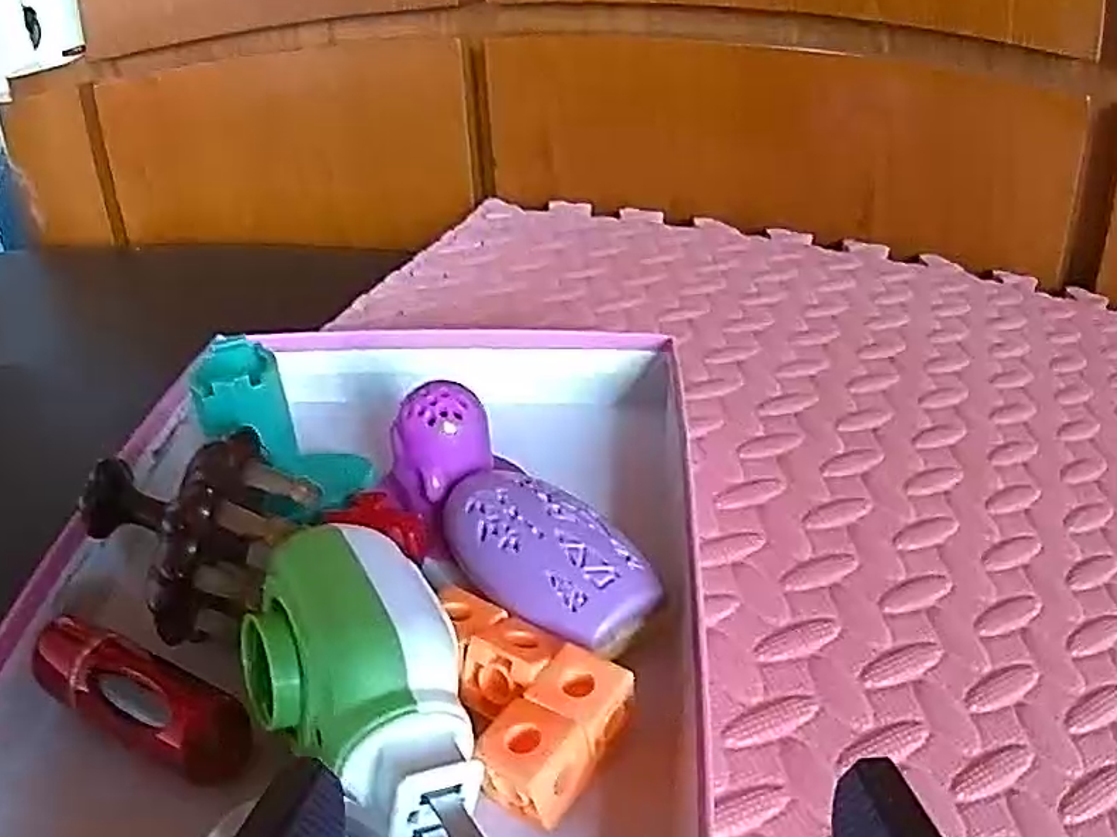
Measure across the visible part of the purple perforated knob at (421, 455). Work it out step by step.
True size ~ 3.9 cm
Edge pixels: (389, 485), (479, 402)
Size in the image = sqrt((479 - 389)**2 + (485 - 402)**2) = 122 px
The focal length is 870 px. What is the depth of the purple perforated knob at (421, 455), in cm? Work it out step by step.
Depth = focal length * true size / size in the image = 870 * 3.9 / 122 = 27.8 cm
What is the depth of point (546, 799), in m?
0.19
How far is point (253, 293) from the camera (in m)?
0.51
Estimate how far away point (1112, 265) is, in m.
0.43
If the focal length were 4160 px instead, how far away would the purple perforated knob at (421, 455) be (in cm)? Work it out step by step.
Depth = focal length * true size / size in the image = 4160 * 3.9 / 122 = 133.0 cm
